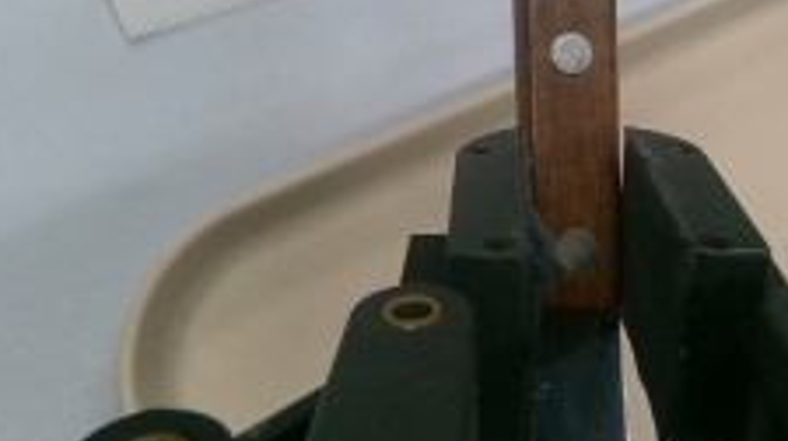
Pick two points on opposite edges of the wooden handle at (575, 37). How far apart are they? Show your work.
Actual size ≈ 1.3 cm
Opposite edges: (517, 39), (615, 36)
Size in pixels = sqrt((615 - 517)^2 + (39 - 36)^2) = 98 px
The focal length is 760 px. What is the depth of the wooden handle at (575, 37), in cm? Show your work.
Depth = focal length * actual size / size in pixels = 760 * 1.3 / 98 = 10.1 cm
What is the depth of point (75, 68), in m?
0.173
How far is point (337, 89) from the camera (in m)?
0.185
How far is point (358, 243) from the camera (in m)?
0.167
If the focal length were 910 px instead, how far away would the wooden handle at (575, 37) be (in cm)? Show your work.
Depth = focal length * actual size / size in pixels = 910 * 1.3 / 98 = 12.1 cm
